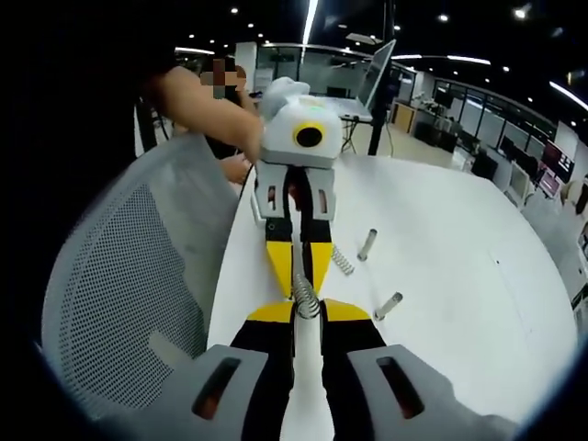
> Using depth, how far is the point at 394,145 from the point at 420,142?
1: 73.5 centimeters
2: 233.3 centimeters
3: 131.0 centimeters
3
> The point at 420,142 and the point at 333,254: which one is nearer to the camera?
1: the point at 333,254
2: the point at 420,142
1
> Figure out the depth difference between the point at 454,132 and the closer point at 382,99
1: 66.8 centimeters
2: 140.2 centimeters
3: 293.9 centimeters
3
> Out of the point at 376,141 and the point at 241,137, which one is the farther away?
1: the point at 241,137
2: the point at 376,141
2
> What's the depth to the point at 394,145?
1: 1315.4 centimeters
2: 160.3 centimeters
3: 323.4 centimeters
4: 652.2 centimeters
3
